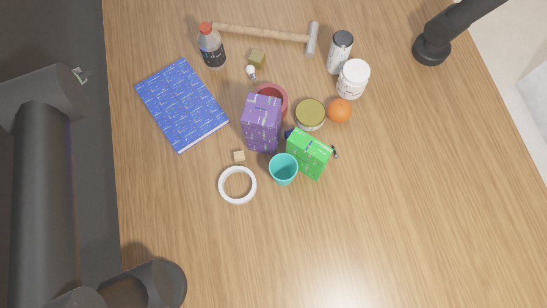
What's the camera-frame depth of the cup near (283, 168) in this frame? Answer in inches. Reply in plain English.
From the lens, the cup near (283, 168) is about 33.6 in away.

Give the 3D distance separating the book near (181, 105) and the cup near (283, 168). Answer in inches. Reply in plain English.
The 3D distance between the book near (181, 105) and the cup near (283, 168) comes to 12.9 in.

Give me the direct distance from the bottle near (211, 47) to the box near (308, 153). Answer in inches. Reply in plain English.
The 3D distance between the bottle near (211, 47) and the box near (308, 153) comes to 15.6 in.

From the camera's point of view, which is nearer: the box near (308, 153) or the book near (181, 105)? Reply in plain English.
Between the box near (308, 153) and the book near (181, 105), the lens is nearest to the box.

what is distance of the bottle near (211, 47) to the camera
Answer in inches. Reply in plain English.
In camera coordinates, the bottle near (211, 47) has a depth of 33.8 in.

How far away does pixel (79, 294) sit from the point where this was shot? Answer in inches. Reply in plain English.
From the lens, pixel (79, 294) is about 15.1 in away.

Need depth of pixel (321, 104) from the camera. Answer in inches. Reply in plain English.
Along the camera's viewing axis, pixel (321, 104) is 34.6 in out.

